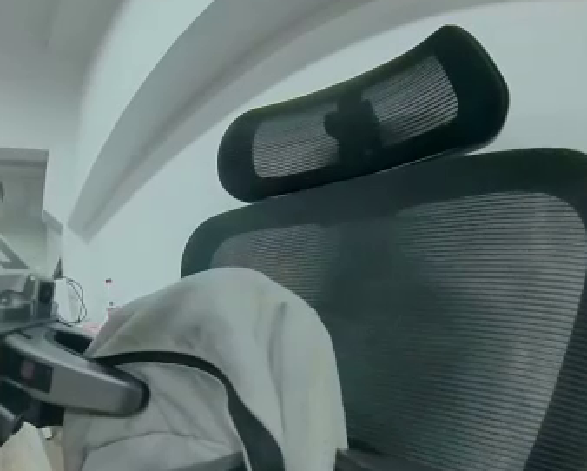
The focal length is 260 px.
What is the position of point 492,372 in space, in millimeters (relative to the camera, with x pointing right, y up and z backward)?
(164, -102, -160)

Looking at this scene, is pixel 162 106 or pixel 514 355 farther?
pixel 162 106

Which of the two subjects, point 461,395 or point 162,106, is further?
point 162,106

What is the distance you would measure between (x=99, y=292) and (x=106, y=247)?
250mm

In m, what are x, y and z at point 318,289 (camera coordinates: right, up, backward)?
(0.028, -0.059, -0.288)

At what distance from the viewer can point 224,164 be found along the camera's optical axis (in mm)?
392

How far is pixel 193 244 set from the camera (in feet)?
1.37

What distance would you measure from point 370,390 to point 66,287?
1.53 m

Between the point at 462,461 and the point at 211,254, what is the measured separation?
0.41m

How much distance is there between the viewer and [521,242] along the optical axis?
0.17m

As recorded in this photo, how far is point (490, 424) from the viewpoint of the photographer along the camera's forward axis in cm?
14.4

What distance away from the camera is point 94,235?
53.24 inches

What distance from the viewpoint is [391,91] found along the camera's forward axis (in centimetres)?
28.9

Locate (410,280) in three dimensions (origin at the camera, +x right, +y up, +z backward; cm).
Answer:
(10.9, -3.8, -22.7)

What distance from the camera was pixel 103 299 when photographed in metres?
1.15

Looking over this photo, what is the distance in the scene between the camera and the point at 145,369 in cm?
13.0

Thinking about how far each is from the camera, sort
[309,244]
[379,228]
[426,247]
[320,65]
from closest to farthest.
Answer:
[426,247] → [379,228] → [309,244] → [320,65]

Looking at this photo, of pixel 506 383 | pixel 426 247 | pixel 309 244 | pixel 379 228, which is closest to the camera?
pixel 506 383

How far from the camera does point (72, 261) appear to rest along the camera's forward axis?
1.49 metres

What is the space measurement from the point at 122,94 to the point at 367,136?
81.9cm

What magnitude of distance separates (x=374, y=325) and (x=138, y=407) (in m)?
0.21

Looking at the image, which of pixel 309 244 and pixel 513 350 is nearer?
pixel 513 350

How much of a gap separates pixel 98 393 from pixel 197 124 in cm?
73.0
